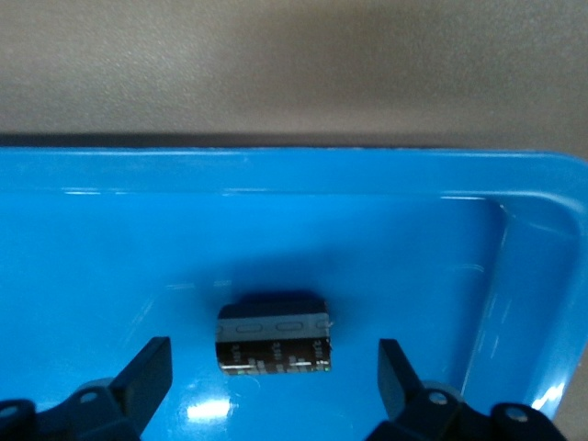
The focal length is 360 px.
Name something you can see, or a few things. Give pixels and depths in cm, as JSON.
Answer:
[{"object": "capacitor", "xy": [275, 344], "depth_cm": 14.2}, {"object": "blue tray", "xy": [368, 231], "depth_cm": 15.0}]

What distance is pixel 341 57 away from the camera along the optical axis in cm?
12.5

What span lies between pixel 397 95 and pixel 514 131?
0.047m

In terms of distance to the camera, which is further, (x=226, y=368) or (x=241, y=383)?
(x=241, y=383)

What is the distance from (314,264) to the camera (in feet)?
0.517

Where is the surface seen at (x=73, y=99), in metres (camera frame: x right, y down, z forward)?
(-0.085, -0.047, 0.134)

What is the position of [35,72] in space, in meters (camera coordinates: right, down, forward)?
(-0.096, -0.056, 0.130)

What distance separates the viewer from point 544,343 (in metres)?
0.137

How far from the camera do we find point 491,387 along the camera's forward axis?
164 millimetres

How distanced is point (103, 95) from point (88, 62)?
0.012 metres

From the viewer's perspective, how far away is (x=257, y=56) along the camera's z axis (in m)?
0.126

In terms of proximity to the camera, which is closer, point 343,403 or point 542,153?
point 542,153

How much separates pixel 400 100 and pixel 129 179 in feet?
0.324

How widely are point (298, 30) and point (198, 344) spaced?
14.8 centimetres

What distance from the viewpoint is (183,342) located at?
17.9 centimetres

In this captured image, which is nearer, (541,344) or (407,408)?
(407,408)

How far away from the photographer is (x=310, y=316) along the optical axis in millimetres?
148

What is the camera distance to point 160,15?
12.1cm
